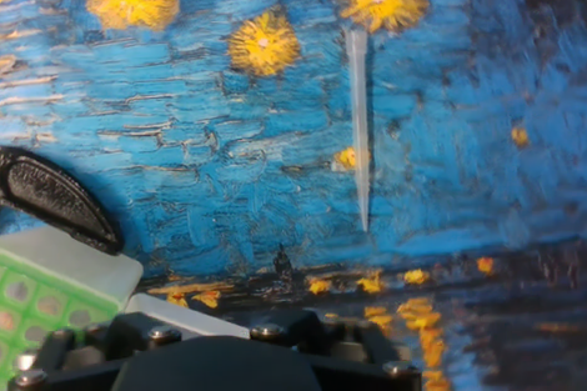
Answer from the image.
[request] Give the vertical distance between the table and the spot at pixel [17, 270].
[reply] 12.5 cm
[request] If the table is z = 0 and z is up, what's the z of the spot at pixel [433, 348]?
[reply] 0.0 cm
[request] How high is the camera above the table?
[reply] 41.9 cm
